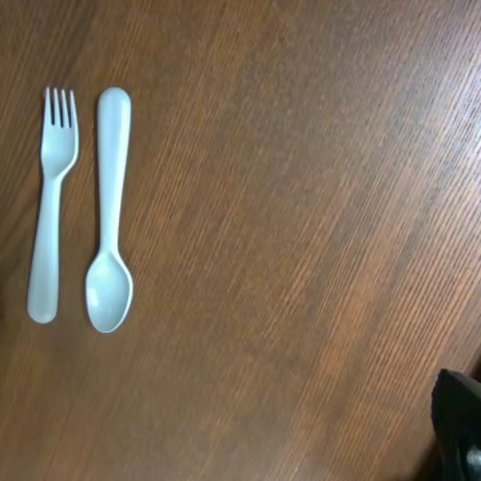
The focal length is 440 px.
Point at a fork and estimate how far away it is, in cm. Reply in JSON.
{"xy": [59, 152], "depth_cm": 29.0}
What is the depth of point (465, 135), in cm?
25.9
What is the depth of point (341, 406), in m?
0.296
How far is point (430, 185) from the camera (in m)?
0.267
